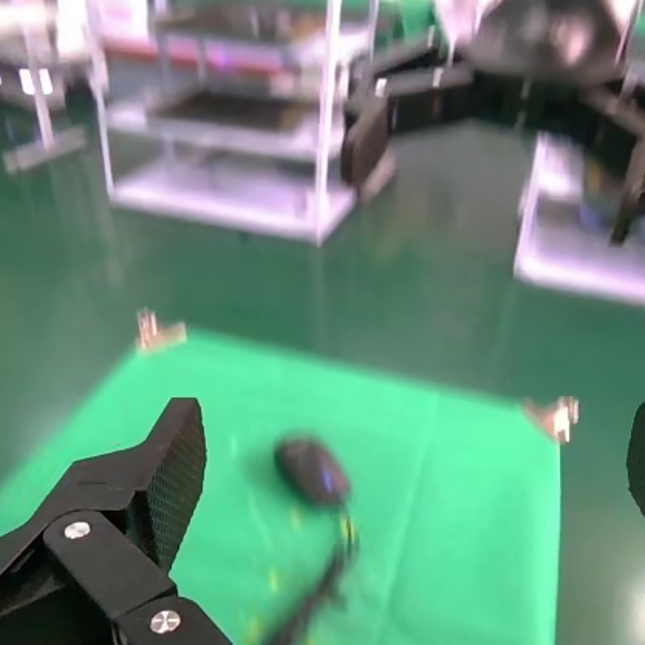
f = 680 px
Can the hand, opened 98 millimeters, get around the mouse at (x=311, y=463)? (Y/N)
Y
What's the end-to-end length of the mouse at (x=311, y=463) in millimetres? Roughly is fine. Answer in a sentence.
I'd guess 94 millimeters.
What's the distance from my viewpoint to the mouse at (x=311, y=463) in millimetres? Roughly is fine. Answer in a sentence.
It's about 690 millimeters away.
